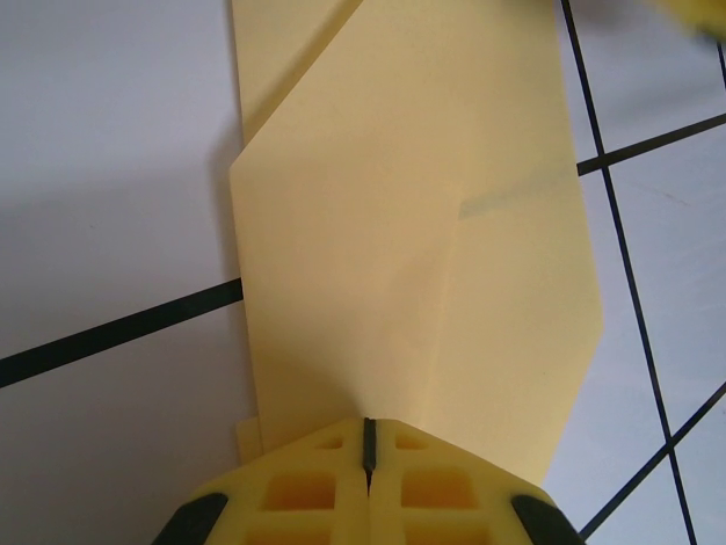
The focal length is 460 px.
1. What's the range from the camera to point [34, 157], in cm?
7.0 centimeters, roughly.
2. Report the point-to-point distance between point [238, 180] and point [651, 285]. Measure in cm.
14.2 centimeters
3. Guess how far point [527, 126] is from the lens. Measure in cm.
The camera is 12.7 centimeters from point [527, 126].
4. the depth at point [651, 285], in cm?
Roughly 15.6 centimeters from the viewpoint.
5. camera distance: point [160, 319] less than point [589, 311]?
Yes
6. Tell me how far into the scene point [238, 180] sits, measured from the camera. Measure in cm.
Point [238, 180] sits about 8.5 centimeters away.
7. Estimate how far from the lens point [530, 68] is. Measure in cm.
12.9 centimeters or so.
